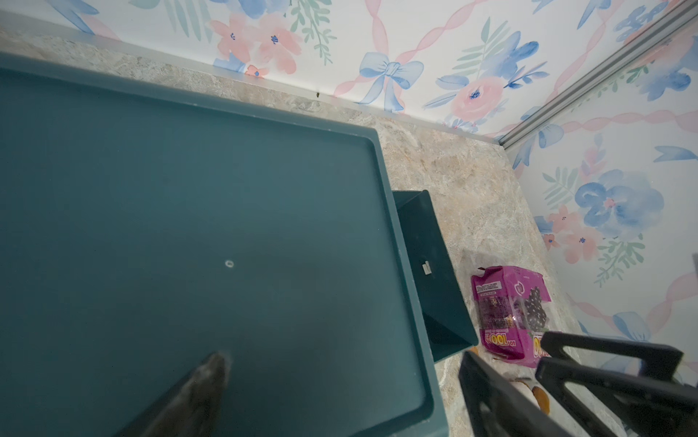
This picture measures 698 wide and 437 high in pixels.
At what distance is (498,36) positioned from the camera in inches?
18.89

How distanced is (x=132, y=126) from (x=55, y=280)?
0.231ft

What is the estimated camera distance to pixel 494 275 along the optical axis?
447 mm

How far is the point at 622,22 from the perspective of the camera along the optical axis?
49.6 centimetres

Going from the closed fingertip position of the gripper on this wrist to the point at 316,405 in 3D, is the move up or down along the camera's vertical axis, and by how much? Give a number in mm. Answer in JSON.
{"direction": "down", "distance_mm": 23}

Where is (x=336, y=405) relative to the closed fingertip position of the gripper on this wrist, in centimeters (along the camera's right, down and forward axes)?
(-0.3, 2.5, 1.3)

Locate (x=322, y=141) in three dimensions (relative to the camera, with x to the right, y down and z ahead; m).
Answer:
(-0.015, -0.051, 0.164)

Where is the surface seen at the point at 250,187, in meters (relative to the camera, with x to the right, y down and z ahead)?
(-0.051, -0.018, 0.133)

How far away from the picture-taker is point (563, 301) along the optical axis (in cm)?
58.6

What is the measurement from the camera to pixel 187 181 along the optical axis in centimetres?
12.1

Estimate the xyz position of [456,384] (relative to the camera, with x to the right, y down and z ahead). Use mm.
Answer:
(176, 237, 383)

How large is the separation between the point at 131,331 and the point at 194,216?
4.8 cm

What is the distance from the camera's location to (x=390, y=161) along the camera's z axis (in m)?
0.505

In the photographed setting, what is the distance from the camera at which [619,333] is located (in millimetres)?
557

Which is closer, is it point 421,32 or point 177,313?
point 177,313

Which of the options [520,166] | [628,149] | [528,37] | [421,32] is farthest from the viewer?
[520,166]

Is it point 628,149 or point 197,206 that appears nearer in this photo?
point 197,206

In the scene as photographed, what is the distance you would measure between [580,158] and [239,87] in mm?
814

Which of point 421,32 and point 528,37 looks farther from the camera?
point 528,37

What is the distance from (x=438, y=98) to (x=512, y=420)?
25.29 inches

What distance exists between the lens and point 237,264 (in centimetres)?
11.5

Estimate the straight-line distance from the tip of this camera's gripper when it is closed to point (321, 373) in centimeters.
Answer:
2.3

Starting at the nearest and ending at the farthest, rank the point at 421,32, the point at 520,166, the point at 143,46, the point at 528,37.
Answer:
the point at 143,46
the point at 421,32
the point at 528,37
the point at 520,166

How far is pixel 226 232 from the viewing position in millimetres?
119

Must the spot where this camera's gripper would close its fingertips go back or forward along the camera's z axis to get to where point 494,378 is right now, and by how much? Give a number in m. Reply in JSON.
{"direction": "back", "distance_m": 0.018}

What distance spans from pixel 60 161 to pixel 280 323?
113mm

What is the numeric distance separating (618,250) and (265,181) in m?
0.804
